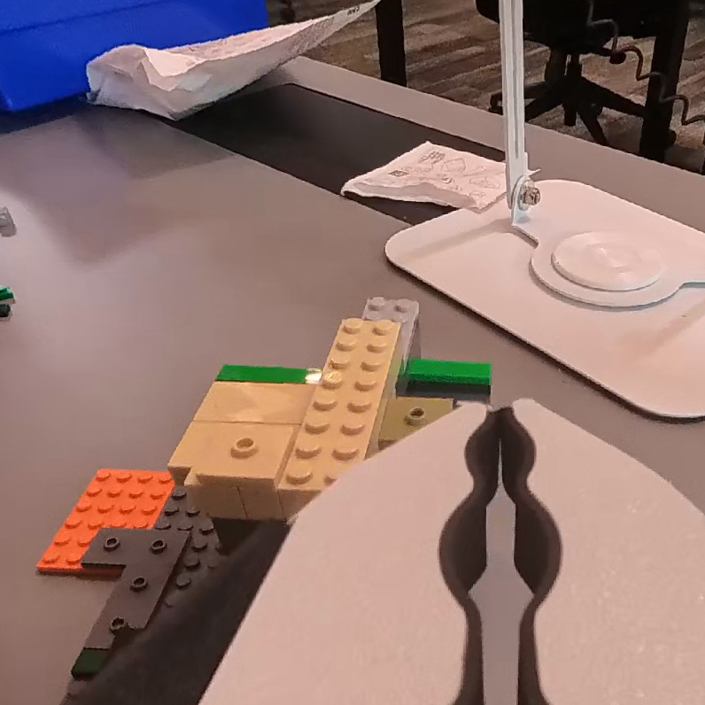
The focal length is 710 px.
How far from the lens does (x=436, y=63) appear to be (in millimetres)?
3430

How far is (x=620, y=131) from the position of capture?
2.534 m

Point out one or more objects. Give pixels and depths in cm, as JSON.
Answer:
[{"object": "tan bricks", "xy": [308, 437], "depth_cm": 15.8}]

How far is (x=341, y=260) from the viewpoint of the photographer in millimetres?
436

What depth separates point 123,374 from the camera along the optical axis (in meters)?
0.359

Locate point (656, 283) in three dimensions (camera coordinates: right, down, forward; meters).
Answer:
(0.167, -0.035, 0.368)

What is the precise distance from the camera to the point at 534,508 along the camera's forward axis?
94mm

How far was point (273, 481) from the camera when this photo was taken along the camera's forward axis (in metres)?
0.147

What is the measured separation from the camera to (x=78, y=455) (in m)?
0.314

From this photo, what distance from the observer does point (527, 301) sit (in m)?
0.373
